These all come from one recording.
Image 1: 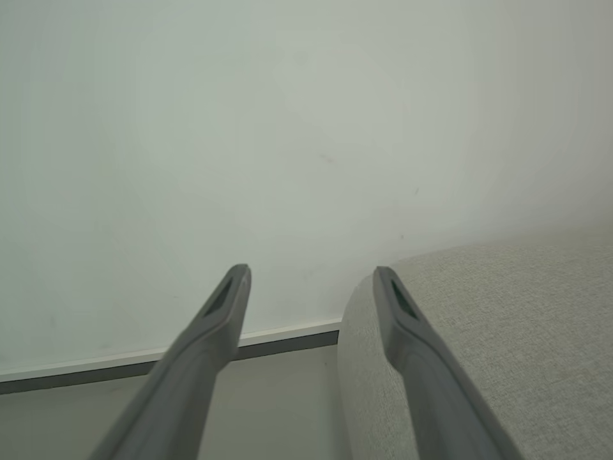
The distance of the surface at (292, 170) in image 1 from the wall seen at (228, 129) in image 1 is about 12.8 cm.
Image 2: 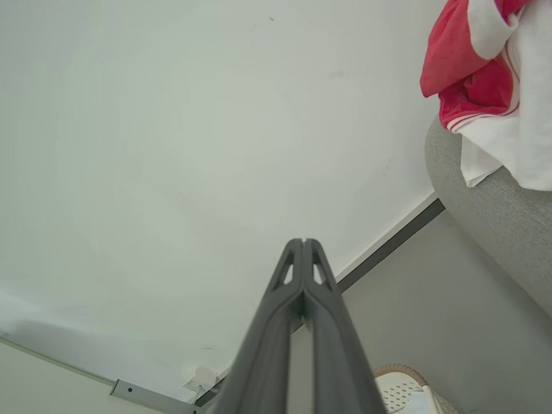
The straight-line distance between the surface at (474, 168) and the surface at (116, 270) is 89.0 cm.
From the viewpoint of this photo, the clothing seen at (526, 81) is 17.8 cm away.
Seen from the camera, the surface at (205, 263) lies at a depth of 81.0 cm.
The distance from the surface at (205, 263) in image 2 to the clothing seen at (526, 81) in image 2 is 77.3 cm.
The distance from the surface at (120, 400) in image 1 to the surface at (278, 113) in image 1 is 66.5 cm.
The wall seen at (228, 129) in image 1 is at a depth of 54.0 cm.
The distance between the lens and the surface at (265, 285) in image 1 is 66.6 cm.
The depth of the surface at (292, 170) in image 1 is 57.4 cm.
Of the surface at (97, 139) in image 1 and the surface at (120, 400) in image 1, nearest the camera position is the surface at (97, 139) in image 1.
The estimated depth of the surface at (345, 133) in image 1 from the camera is 55.5 cm.
